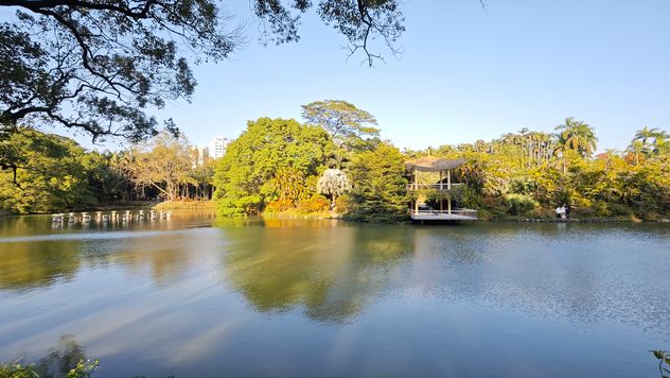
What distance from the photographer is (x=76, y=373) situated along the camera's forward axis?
5.12 m

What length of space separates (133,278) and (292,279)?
4.61m

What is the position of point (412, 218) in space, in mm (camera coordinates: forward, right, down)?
(23766, 4542, 1703)

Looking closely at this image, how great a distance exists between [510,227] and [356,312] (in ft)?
51.9

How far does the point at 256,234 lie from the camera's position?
20.8 meters

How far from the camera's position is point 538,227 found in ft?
71.1

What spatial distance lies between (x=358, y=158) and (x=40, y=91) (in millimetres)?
21237

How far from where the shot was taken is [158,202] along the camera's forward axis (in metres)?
45.9

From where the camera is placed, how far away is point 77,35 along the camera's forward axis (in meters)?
5.60

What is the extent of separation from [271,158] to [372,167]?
9090 mm

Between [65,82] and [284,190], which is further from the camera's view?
[284,190]

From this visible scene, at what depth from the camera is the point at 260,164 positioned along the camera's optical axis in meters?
30.1

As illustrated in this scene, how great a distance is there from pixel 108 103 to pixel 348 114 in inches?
1186

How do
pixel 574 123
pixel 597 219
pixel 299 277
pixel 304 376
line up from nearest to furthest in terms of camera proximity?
pixel 304 376 < pixel 299 277 < pixel 597 219 < pixel 574 123

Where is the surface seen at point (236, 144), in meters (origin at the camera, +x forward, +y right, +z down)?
(32.97, -7.93, -3.55)

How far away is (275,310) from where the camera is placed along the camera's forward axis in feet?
28.4

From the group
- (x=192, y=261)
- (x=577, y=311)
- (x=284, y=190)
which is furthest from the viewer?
(x=284, y=190)

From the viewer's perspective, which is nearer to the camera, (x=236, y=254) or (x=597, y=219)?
(x=236, y=254)

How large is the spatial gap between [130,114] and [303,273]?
6717 millimetres

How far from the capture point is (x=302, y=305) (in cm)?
897

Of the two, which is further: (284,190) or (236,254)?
(284,190)

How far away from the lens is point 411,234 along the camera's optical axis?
19.7m

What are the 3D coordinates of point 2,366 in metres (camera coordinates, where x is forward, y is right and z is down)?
(5.23, -4.26, 2.28)
